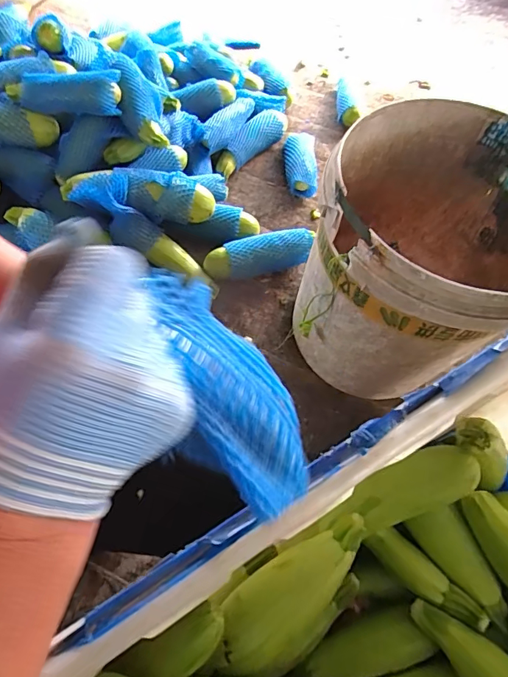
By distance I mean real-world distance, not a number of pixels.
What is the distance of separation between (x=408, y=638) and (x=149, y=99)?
89.3 centimetres

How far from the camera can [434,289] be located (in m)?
0.444

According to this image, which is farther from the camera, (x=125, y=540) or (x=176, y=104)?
(x=176, y=104)

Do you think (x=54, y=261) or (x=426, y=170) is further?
(x=426, y=170)

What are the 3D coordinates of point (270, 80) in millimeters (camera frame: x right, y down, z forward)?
(36, -635, 1030)

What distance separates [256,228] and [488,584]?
63.8cm

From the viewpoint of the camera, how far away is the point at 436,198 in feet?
2.234

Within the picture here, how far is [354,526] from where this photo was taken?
0.491 m

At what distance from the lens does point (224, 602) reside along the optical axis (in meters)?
0.468

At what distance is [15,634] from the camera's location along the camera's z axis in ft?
0.563

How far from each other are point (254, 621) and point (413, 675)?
0.760 feet

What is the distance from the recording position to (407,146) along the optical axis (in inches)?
24.45

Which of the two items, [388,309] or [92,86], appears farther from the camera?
[92,86]

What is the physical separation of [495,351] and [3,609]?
38.6cm

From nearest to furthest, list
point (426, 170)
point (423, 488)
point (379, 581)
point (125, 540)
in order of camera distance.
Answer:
1. point (125, 540)
2. point (423, 488)
3. point (379, 581)
4. point (426, 170)

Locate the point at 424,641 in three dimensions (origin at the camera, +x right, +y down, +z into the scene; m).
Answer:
(0.194, 0.346, 0.549)

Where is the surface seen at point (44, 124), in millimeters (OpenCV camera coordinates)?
(-378, -389, 738)

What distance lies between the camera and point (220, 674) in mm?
455

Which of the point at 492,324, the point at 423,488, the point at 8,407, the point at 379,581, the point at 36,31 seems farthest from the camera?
the point at 36,31

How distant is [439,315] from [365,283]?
8.1 centimetres

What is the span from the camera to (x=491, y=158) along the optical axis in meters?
0.600

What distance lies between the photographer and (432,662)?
55.2 cm

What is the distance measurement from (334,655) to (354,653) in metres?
0.025
